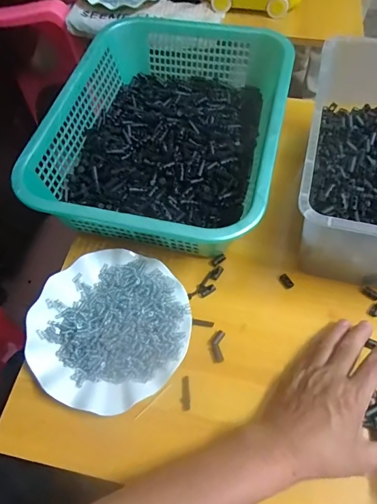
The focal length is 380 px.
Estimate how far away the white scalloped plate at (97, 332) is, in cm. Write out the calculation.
Edges: (25, 331), (191, 331)
Physical span ≈ 19.3 cm
Span in the image = 191 - 25 = 166 px
Depth = focal length · physical span / span in the image = 380 · 19.3 / 166 = 44.2 cm
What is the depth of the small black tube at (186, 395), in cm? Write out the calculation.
Edges: (185, 376), (185, 411)
Physical span ≈ 3.8 cm
Span in the image = 411 - 376 = 35 px
Depth = focal length · physical span / span in the image = 380 · 3.8 / 35 = 41.3 cm
